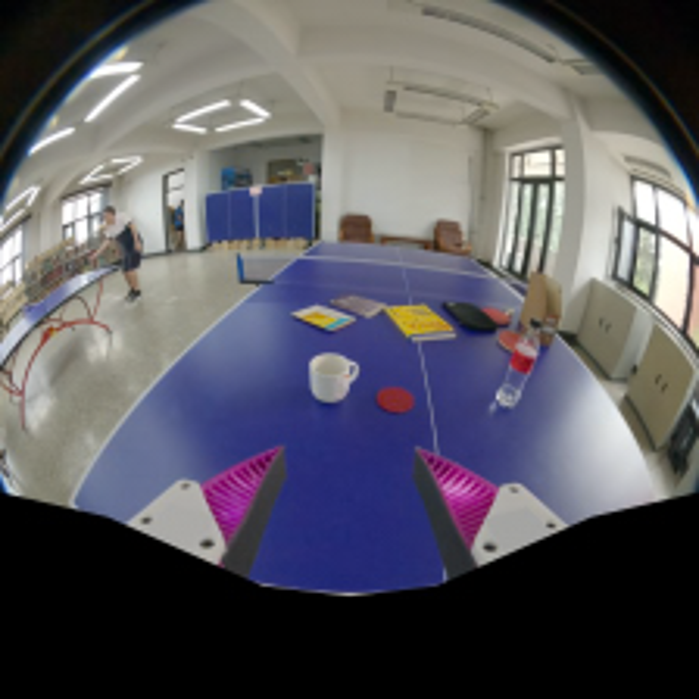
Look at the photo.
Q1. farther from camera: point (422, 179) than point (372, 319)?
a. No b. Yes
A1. b.

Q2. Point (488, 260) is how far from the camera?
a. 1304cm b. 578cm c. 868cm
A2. b.

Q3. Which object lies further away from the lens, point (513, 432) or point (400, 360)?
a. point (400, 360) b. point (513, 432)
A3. a.

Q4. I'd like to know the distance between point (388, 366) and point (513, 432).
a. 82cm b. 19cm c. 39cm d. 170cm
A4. c.

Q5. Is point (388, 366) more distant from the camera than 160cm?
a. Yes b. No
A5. b.

